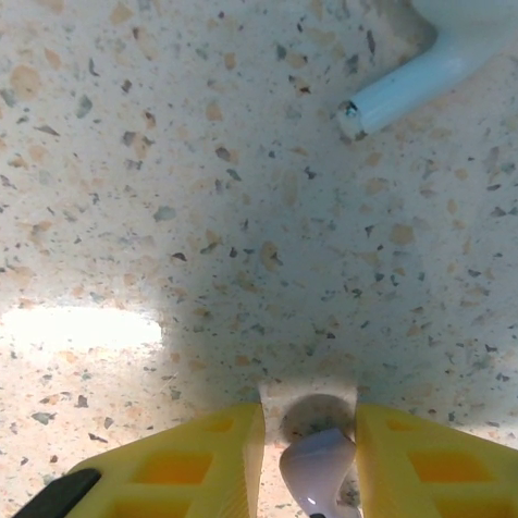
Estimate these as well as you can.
The Euclidean distance from the gripper fingertips to the pale earbud near (315, 465) is 0.9 cm.
